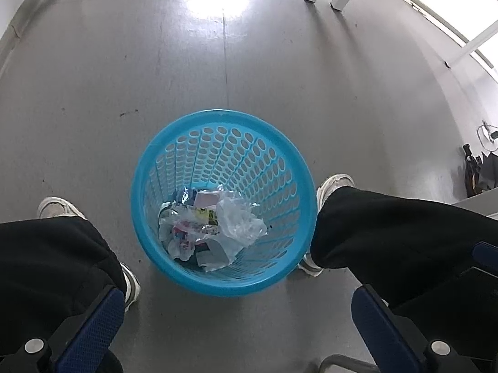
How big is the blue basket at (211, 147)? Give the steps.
Physical span ~ 26.2 cm
Edges: (135, 174), (313, 233)
Apparent span = sqrt((313 - 135)**2 + (233 - 174)**2) = 188 px
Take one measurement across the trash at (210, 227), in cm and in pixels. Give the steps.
Physical span ~ 17.4 cm
Edges: (178, 190), (235, 257)
Apparent span = sqrt((235 - 178)**2 + (257 - 190)**2) = 88 px
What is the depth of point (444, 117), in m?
1.072
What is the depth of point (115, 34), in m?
0.673
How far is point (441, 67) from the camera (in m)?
1.271
